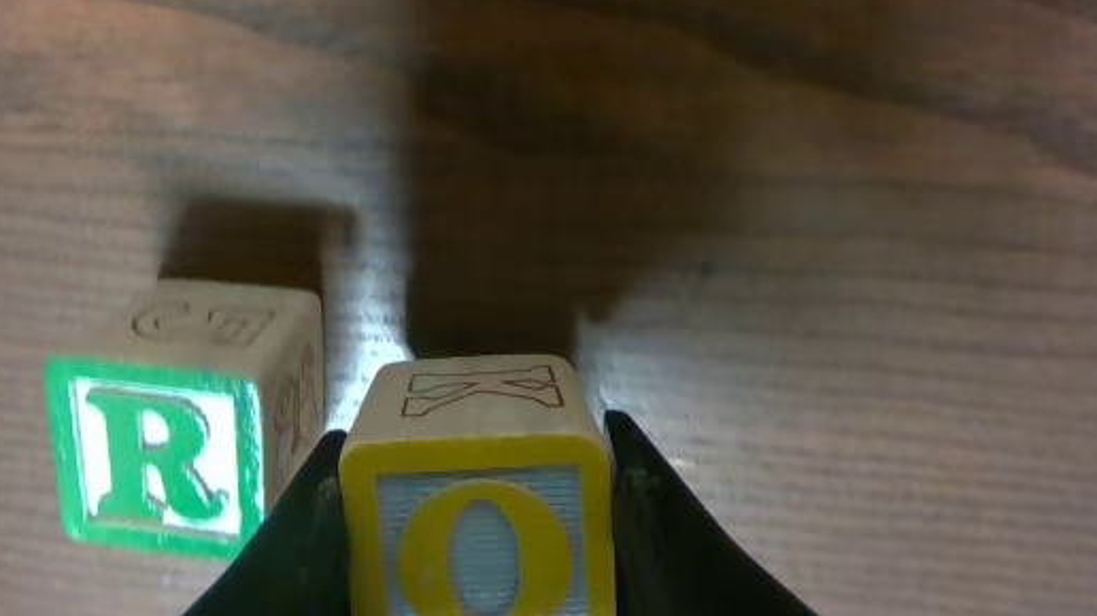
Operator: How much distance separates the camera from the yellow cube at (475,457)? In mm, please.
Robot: Around 77 mm.
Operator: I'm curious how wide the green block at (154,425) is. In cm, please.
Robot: 3 cm wide.
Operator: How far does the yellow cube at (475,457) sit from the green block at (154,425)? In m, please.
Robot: It comes to 0.04 m.
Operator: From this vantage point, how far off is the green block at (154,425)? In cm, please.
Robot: It's roughly 9 cm from the lens.
